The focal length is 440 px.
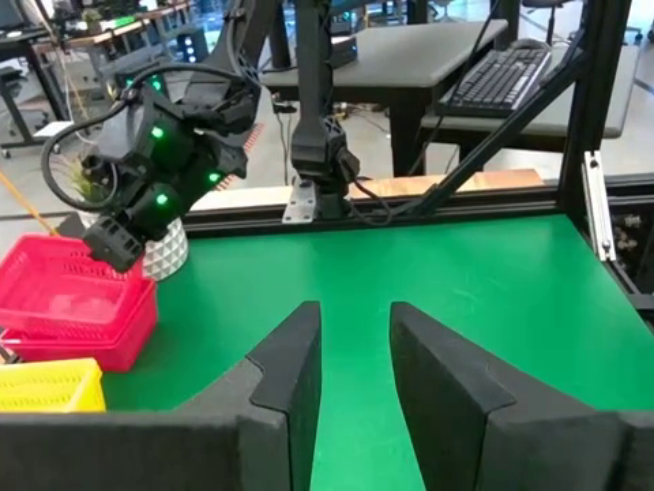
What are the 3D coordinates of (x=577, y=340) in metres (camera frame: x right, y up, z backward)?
(0.263, -0.100, -0.469)

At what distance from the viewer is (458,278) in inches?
22.75

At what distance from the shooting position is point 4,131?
422.4 cm

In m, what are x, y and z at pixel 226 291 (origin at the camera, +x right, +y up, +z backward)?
(-0.141, -0.064, -0.616)

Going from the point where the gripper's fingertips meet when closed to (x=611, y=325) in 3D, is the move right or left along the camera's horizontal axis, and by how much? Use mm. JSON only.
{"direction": "right", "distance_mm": 299}

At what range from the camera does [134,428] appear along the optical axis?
0.04 metres

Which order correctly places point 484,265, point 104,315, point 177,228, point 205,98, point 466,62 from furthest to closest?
1. point 466,62
2. point 177,228
3. point 484,265
4. point 104,315
5. point 205,98

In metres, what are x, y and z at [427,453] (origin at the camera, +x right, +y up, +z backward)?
(0.019, -0.039, -0.082)

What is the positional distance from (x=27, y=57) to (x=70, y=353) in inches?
175.31

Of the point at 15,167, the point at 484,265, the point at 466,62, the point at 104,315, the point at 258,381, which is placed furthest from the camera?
the point at 15,167

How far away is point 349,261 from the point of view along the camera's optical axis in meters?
0.64

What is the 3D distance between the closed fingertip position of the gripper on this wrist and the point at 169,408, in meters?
0.42

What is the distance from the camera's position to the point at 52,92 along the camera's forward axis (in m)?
4.08

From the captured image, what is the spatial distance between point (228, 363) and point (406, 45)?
949 mm

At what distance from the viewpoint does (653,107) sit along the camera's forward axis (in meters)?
3.26

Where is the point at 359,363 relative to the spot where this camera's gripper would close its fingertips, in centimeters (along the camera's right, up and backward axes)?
(2.8, -10.8, -37.0)

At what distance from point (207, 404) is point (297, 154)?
2.036 feet

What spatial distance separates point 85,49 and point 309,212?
4562 millimetres

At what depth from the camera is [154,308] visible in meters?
0.57

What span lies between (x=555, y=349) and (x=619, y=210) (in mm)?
327

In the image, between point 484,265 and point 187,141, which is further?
point 484,265

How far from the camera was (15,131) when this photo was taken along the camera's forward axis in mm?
4117

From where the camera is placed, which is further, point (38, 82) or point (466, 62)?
point (38, 82)

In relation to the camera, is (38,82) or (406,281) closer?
(406,281)

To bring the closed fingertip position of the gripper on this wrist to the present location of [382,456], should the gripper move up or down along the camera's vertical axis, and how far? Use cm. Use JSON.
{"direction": "down", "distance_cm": 16.5}

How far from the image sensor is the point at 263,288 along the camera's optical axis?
61.2 cm

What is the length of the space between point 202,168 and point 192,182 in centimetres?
1.8
